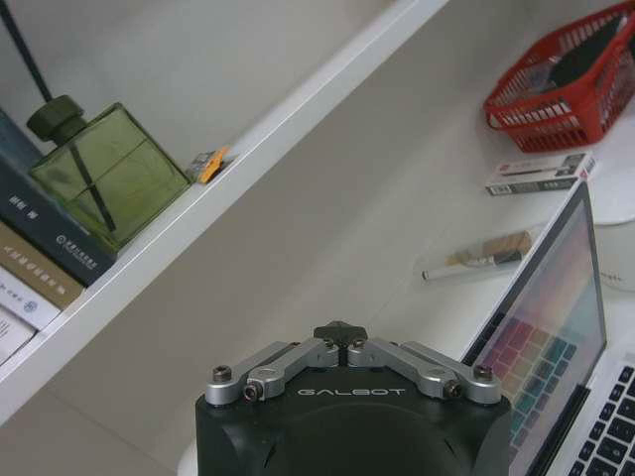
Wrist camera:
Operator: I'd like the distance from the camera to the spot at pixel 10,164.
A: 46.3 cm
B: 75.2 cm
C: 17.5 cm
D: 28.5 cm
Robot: D: 28.5 cm
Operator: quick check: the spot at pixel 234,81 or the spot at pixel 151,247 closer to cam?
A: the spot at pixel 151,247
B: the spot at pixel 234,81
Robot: A: the spot at pixel 151,247
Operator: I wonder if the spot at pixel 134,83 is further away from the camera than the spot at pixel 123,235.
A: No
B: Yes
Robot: B: Yes
